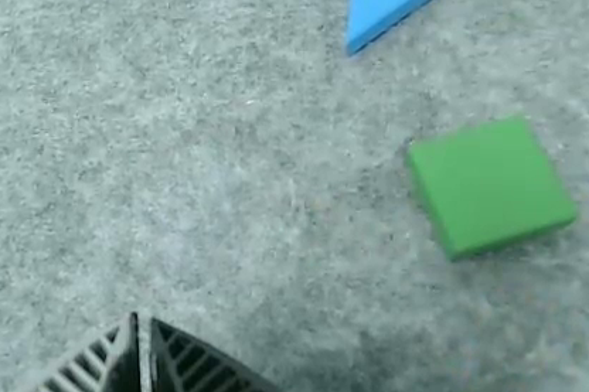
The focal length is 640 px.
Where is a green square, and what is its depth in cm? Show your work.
Position in the image: (489, 184)
Opposite edges: (425, 204), (550, 165)
Apparent span = √((550 − 425)² + (204 − 165)²) = 131 px
Actual span ≈ 3.6 cm
Depth = focal length × actual span / apparent span = 640 × 3.6 / 131 = 17.6 cm
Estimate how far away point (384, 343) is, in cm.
17.6
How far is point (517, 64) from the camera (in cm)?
21.6
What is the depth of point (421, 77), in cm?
22.0
